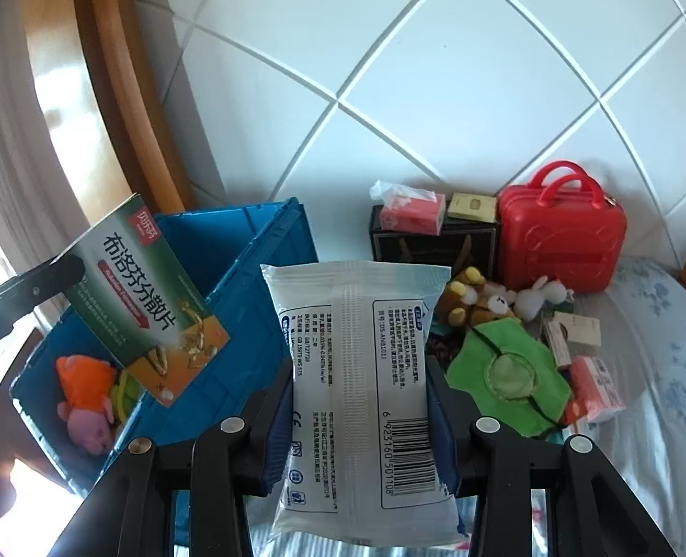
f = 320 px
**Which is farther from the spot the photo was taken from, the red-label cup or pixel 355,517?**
Not found.

**Is a black box visible?**
Yep.

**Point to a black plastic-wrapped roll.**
Not found.

**Are the camera and the red toy suitcase less than 100 cm apart?**
Yep.

**Locate a pink pack and estimate the distance from the camera (cm).**
596,387, 38.0 cm

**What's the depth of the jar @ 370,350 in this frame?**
Jar not found.

